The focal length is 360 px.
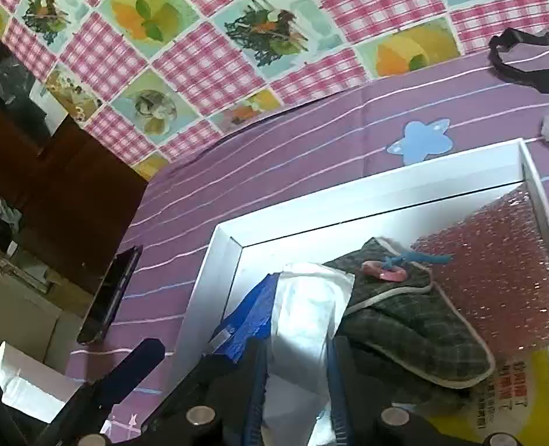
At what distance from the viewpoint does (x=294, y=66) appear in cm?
42.7

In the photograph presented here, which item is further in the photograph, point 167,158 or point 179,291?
point 167,158

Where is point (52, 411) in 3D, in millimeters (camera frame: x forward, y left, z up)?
(283, 238, -188)

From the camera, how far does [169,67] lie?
1.507 ft

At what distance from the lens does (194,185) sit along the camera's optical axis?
53.8 centimetres

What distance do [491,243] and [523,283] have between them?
0.031m

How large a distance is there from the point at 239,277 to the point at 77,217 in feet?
2.691

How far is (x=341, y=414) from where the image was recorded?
0.257ft

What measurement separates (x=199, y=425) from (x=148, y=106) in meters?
0.545

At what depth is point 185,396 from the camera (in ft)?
0.465

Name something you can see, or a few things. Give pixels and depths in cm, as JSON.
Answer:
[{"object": "box", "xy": [356, 206], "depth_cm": 27.2}, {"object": "plaid cloth", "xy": [410, 334], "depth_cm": 13.1}, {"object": "white soft pack", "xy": [303, 334], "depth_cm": 12.2}, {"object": "yellow packet", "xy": [515, 399], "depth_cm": 11.6}]

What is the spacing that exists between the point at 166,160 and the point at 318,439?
0.584m

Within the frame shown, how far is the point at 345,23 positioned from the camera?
36.0 cm

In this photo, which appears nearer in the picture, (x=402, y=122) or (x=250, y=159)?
(x=402, y=122)

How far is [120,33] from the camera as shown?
1.366 feet

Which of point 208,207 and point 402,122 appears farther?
point 208,207

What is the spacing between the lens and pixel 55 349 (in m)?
2.230

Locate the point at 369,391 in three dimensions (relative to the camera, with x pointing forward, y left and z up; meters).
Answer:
(0.084, -0.025, -0.044)
